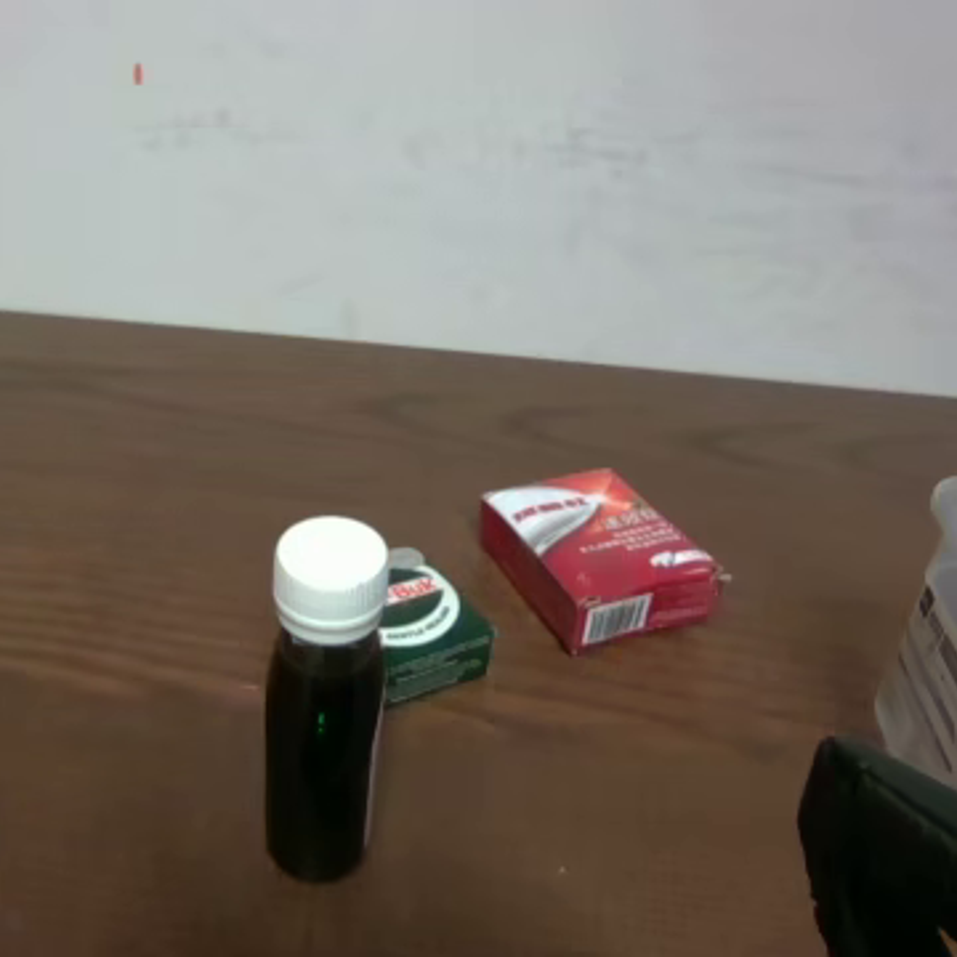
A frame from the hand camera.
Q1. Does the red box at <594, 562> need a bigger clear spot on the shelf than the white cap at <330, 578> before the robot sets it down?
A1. Yes

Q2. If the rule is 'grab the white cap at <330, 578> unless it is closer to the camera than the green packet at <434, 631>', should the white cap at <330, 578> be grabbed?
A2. No

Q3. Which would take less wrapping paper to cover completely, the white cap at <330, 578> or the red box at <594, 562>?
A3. The white cap

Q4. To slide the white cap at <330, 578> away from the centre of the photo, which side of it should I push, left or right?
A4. Right

